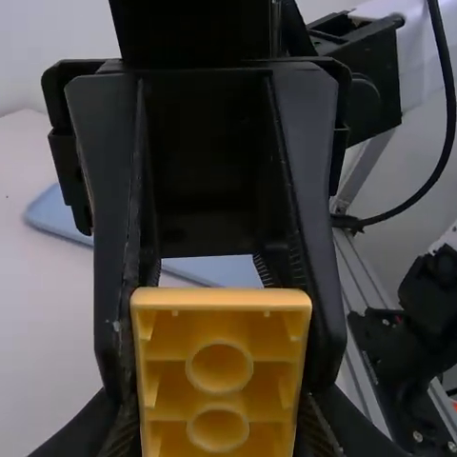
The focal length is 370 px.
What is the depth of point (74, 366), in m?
0.350
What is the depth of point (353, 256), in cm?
74.7
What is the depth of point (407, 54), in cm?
19.9
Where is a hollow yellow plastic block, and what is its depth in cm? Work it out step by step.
Position in the image: (219, 374)
Opposite edges: (137, 372), (303, 372)
Size in pixels = 303 - 137 = 166 px
Real size ≈ 3.0 cm
Depth = focal length · real size / size in pixels = 370 · 3.0 / 166 = 6.7 cm
